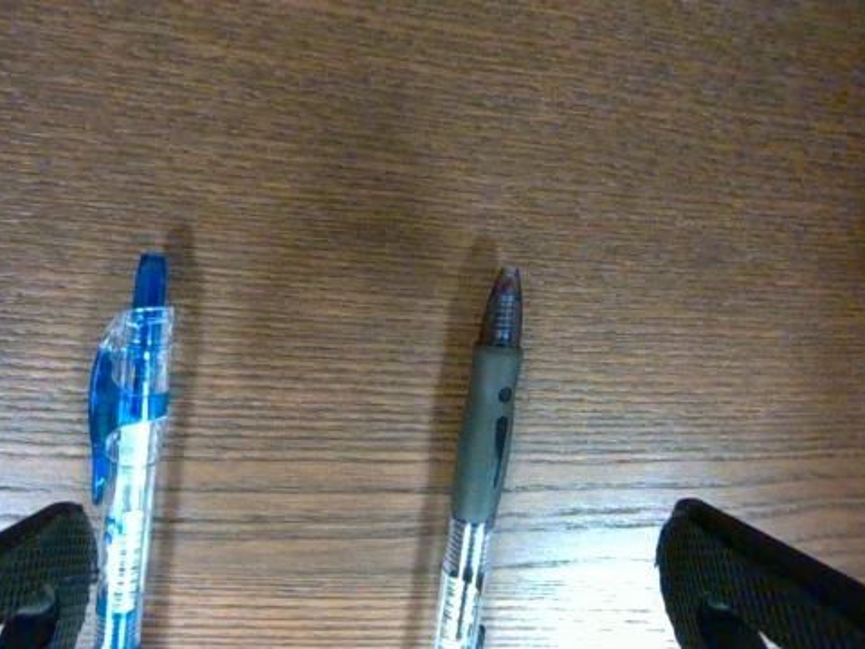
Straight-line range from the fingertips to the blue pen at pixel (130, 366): 6 cm.
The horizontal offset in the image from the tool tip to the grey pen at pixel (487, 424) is 2 cm right.
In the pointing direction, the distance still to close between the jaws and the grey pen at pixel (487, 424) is 3 cm.
